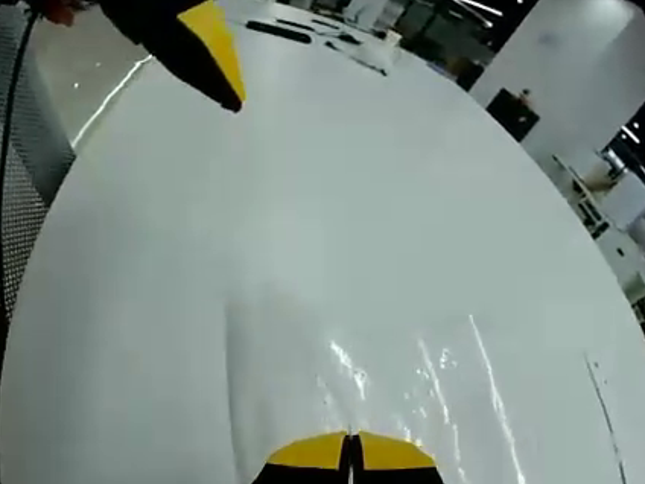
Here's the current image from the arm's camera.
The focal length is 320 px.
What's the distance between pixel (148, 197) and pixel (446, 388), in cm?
Pixel (148, 197) and pixel (446, 388) are 25.7 centimetres apart.
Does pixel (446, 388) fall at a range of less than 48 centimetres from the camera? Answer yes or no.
yes
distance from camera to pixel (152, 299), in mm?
The distance from the camera to pixel (152, 299) is 164 millimetres.
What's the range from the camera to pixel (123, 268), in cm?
Pixel (123, 268) sits 16.7 centimetres from the camera.
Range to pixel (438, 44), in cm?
Pixel (438, 44) is at a depth of 418.5 centimetres.
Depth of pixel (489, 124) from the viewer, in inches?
Measured from the camera, pixel (489, 124) is 39.8 inches away.
